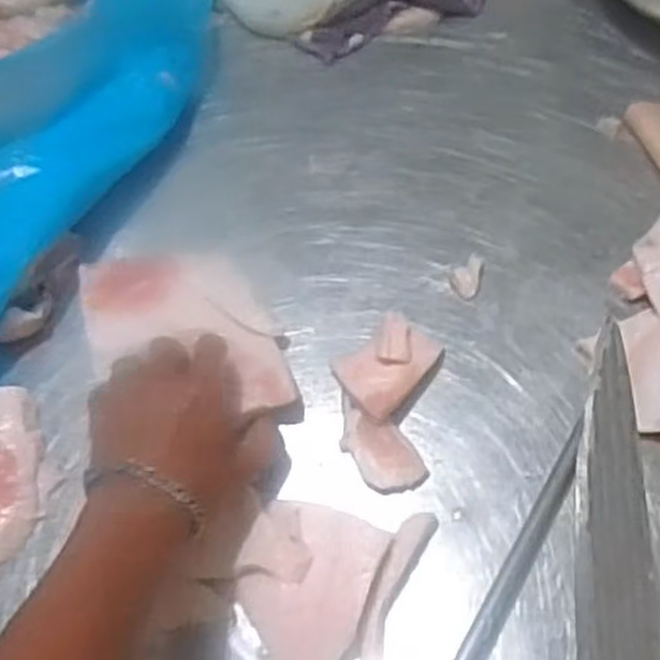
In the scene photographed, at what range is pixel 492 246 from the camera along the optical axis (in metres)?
0.641

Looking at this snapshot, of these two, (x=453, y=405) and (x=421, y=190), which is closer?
(x=453, y=405)

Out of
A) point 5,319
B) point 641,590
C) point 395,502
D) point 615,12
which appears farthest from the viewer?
point 615,12

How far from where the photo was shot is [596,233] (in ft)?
2.102

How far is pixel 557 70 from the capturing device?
0.751 meters

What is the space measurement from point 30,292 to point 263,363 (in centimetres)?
18.9

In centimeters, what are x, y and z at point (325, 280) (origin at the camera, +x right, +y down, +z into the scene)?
(-0.2, -3.7, 64.0)

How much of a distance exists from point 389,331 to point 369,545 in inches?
5.80

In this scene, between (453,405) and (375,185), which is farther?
(375,185)

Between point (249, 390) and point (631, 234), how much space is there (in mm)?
311

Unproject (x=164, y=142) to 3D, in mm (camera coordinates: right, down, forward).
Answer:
(-133, -154, 717)

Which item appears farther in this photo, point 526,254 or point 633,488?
point 526,254

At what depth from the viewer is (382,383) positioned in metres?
0.571

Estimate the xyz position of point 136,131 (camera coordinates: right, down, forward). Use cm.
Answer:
(-15.1, -15.9, 69.9)

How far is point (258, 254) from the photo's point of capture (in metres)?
0.659

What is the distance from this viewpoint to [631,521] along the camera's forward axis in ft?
1.270

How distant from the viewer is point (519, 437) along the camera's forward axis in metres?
0.562

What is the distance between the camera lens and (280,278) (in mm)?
645

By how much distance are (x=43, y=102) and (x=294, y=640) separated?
0.434 meters

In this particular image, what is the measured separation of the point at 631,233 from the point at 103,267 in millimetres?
398

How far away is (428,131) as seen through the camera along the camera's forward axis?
714 millimetres

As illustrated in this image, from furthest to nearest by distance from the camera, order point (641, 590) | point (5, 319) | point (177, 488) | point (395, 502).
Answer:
point (5, 319), point (395, 502), point (177, 488), point (641, 590)

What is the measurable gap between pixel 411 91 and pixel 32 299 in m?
0.352
